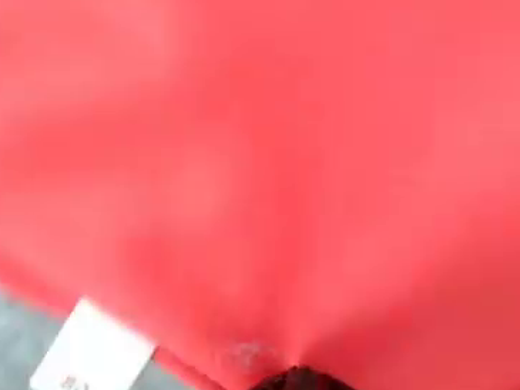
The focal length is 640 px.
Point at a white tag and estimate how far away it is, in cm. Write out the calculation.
Location: (91, 365)
Endpoints: (54, 341), (128, 389)
Apparent size = sqrt((128 - 54)^2 + (389 - 341)^2) = 88 px
Real size ≈ 2.1 cm
Distance = focal length * real size / apparent size = 640 * 2.1 / 88 = 15.3 cm
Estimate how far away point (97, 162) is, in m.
0.121
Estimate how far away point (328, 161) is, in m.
0.119
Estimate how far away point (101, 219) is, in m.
0.128
